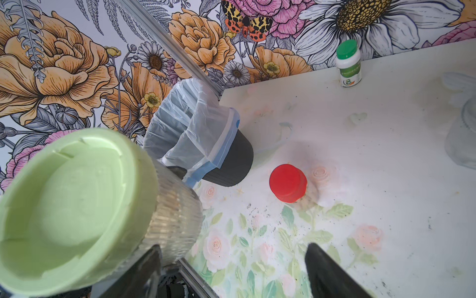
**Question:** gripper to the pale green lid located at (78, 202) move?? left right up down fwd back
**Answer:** I'd say 0.087 meters left, 0.025 meters up and 0.008 meters forward.

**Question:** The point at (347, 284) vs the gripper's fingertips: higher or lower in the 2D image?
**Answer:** The point at (347, 284) is lower in the 2D image.

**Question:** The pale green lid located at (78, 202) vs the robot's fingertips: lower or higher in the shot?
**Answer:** The pale green lid located at (78, 202) is higher in the shot.

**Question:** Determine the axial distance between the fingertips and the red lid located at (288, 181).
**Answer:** I'd say 0.208 meters.

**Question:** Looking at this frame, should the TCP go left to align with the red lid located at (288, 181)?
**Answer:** no

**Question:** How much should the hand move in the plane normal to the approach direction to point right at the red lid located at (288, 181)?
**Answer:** The in-plane displacement from the gripper axis to the red lid located at (288, 181) amounts to 0.105 meters right and 0.100 meters down.

